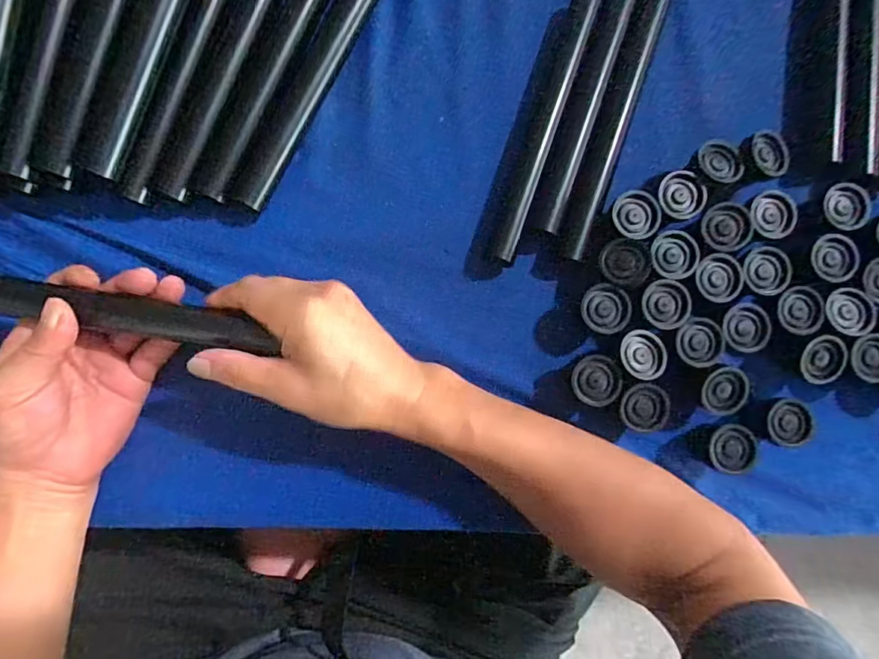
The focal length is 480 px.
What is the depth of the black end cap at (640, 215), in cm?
34.7
